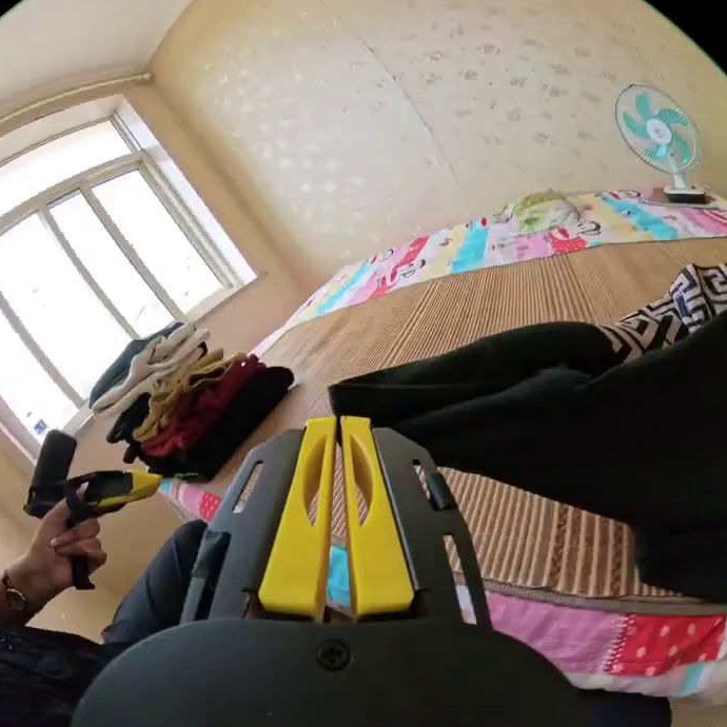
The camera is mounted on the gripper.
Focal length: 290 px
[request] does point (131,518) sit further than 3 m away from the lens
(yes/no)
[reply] no
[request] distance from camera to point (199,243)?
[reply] 2.27 m
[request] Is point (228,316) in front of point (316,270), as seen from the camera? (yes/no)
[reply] yes
